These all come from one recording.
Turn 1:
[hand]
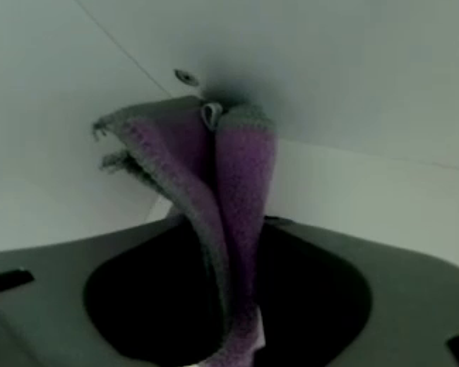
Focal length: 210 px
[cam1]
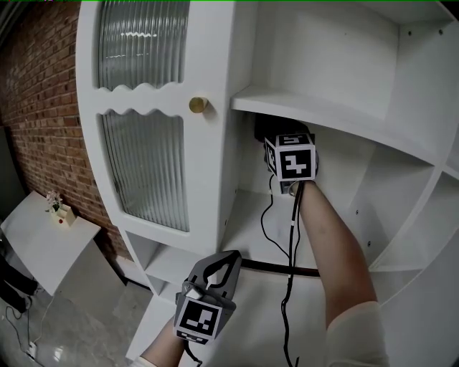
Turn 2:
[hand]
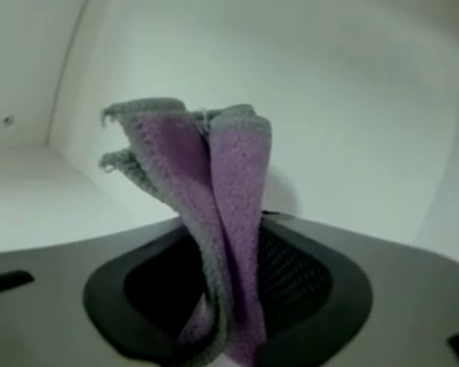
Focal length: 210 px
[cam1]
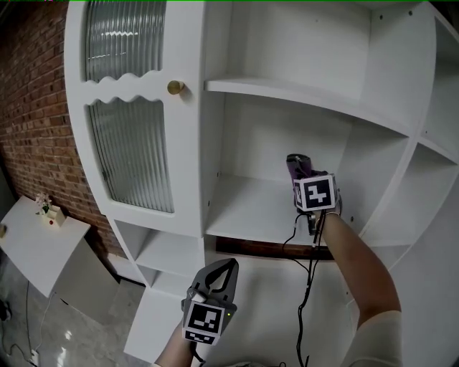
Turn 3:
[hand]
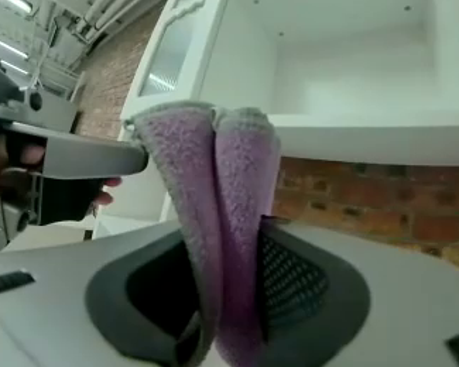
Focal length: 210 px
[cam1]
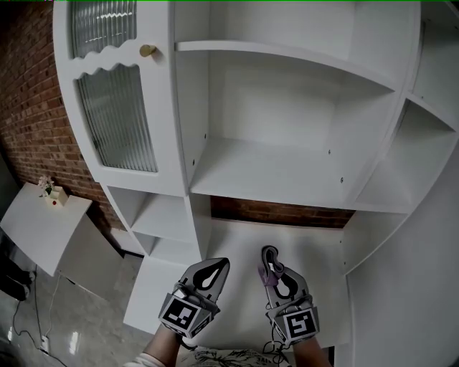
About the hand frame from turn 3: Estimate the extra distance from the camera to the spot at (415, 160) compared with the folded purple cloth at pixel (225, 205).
The distance from the camera to the spot at (415, 160) exceeds that to the folded purple cloth at pixel (225, 205) by 22.4 centimeters.

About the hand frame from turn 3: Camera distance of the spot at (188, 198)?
The spot at (188, 198) is at a depth of 8.5 centimeters.

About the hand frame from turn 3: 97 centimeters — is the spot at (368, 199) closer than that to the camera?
Yes.

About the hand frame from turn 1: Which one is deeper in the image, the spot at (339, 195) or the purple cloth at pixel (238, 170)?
Of the purple cloth at pixel (238, 170) and the spot at (339, 195), the camera is farther from the spot at (339, 195).

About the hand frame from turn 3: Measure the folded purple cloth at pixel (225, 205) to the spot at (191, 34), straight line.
The segment joining the folded purple cloth at pixel (225, 205) and the spot at (191, 34) has a length of 44.9 centimeters.

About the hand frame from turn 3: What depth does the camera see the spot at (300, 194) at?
The camera is separated from the spot at (300, 194) by 54.2 centimeters.

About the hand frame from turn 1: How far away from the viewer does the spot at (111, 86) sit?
The spot at (111, 86) has a depth from the camera of 10.4 centimeters.

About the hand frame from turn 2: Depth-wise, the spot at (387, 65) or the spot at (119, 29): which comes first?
Of the spot at (387, 65) and the spot at (119, 29), nearest the camera position is the spot at (387, 65).

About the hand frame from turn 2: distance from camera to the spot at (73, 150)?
The picture puts the spot at (73, 150) at a depth of 21.2 centimeters.

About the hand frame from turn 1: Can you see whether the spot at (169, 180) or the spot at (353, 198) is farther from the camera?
Out of the spot at (169, 180) and the spot at (353, 198), the one further from the camera is the spot at (353, 198).

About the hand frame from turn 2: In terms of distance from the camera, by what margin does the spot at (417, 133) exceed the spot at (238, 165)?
The spot at (417, 133) sits deeper in the scene than the spot at (238, 165), by 3.0 centimeters.

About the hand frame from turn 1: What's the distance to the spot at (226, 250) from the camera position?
From the lens, the spot at (226, 250) is about 9.2 centimeters away.

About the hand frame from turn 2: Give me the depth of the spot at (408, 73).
The spot at (408, 73) sits 11.2 centimeters from the camera.

